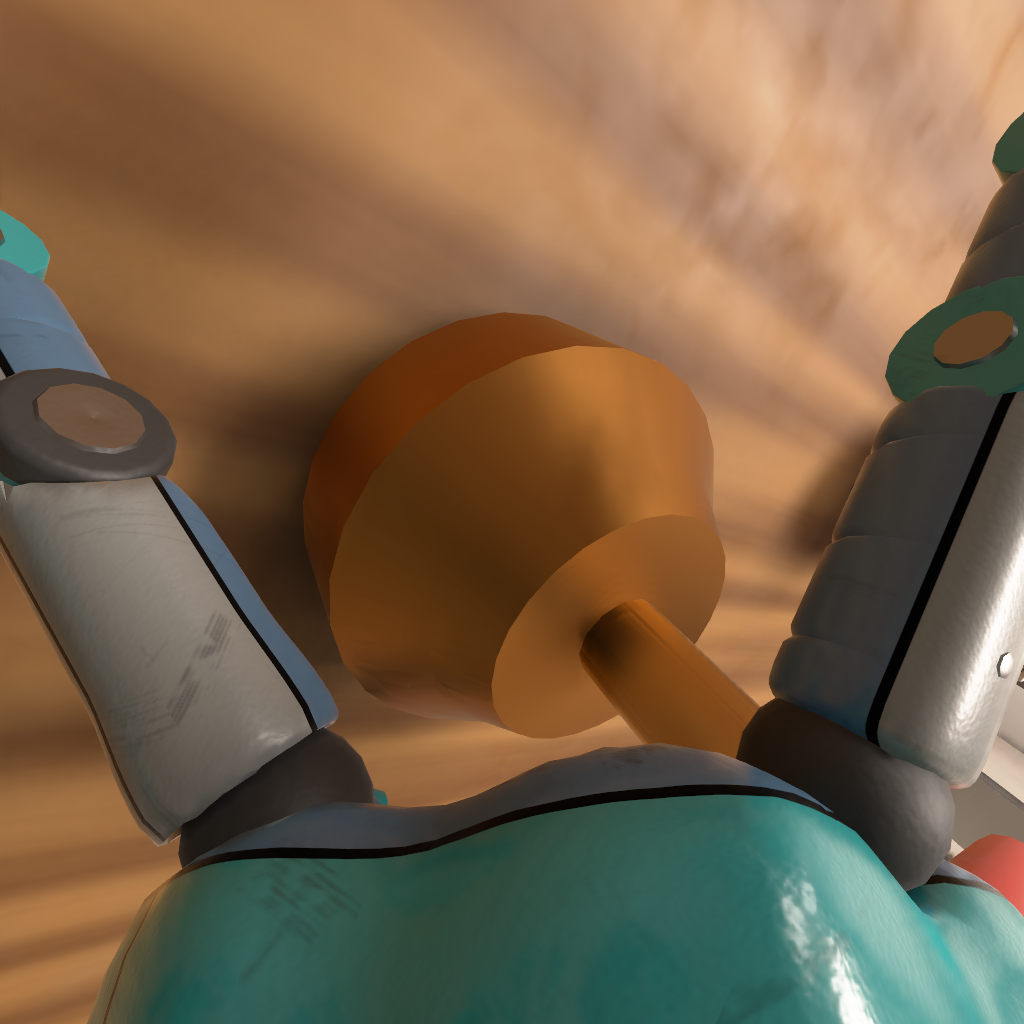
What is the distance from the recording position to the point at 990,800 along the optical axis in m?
1.141

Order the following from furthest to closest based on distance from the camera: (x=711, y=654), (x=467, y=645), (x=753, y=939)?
(x=711, y=654) > (x=467, y=645) > (x=753, y=939)

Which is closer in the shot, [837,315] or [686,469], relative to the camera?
[686,469]

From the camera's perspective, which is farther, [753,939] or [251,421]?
[251,421]

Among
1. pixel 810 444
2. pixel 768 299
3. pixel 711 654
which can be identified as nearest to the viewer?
pixel 768 299

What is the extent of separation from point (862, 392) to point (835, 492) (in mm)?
53

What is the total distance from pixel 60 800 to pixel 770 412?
9.89 inches

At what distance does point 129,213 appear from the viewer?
87mm

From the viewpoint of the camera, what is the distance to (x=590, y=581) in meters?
0.097

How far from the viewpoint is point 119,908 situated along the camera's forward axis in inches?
6.54

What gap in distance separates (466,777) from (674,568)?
164 millimetres

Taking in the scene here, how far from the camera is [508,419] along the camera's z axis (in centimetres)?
9.6

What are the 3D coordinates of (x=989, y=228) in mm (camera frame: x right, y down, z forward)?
(49, -29, 54)

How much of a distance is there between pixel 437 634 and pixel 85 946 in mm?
182

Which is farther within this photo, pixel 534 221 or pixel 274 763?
pixel 534 221

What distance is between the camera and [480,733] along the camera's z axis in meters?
0.212

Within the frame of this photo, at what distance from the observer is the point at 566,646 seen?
0.104m

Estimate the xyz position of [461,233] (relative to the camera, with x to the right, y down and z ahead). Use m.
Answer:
(-0.011, -0.061, 0.113)

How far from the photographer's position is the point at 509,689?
10.2 cm

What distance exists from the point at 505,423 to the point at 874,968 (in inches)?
3.24

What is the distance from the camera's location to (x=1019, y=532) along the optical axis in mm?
41

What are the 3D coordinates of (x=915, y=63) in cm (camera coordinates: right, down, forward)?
(11.4, -12.7, 14.7)

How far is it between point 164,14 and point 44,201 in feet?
0.111
